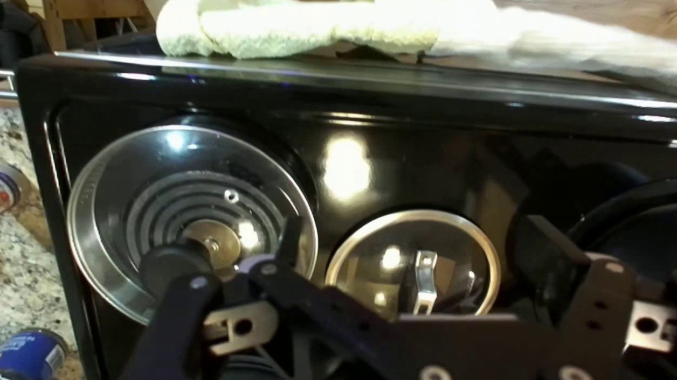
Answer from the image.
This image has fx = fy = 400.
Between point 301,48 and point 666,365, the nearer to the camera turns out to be point 666,365.
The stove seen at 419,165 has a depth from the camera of 35.6 cm.
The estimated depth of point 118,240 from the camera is 35.8 cm.
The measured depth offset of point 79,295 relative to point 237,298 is 26.8 cm.
